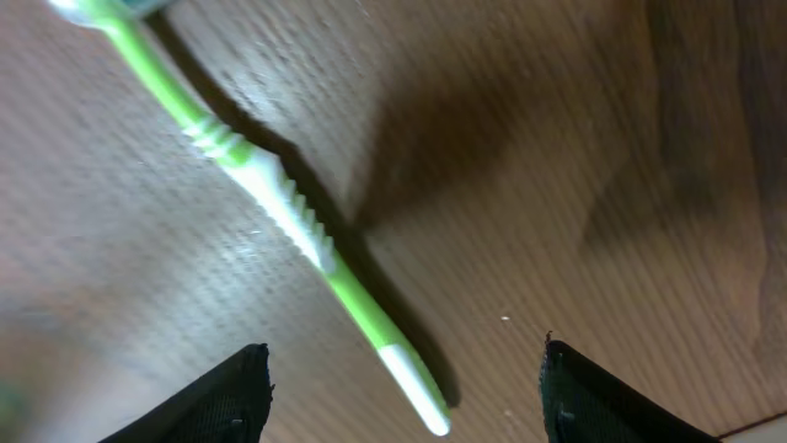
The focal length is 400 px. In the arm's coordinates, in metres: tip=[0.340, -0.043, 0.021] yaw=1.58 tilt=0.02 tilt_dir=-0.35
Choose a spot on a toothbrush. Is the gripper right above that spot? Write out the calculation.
Toothbrush: at (247, 161)
Going straight down, the gripper lands at: (395, 279)
Error right in the picture ~ -0.040 m
Error up in the picture ~ 0.039 m
Picture right, in the arm's axes = (cos(yaw), sin(yaw)) = (cos(1.58), sin(1.58)) = (-0.009, 1.000)
Picture up, in the arm's axes = (-sin(yaw), cos(yaw)) = (-1.000, -0.009)
Move = error right * picture right + error up * picture up = -0.040 * (-0.009, 1.000) + 0.039 * (-1.000, -0.009) = (-0.039, -0.040) m
Target = tip + move = (0.340, -0.043) + (-0.039, -0.040) = (0.301, -0.083) m
Distance to move = sqrt((-0.039)**2 + (-0.040)**2) = 0.056 m
Lined up (within 0.02 m)? 0.056 >= 0.02, so no
